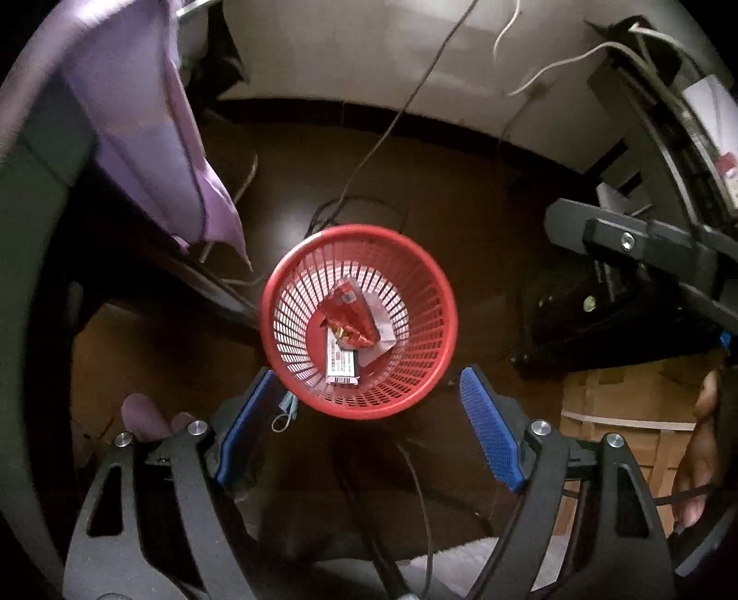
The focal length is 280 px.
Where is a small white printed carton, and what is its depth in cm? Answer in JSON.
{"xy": [342, 365], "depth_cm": 38.9}
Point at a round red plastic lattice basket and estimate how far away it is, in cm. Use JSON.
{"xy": [359, 321], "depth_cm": 40.5}
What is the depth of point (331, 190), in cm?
81.1
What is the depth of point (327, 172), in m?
0.83
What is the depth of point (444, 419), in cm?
67.8
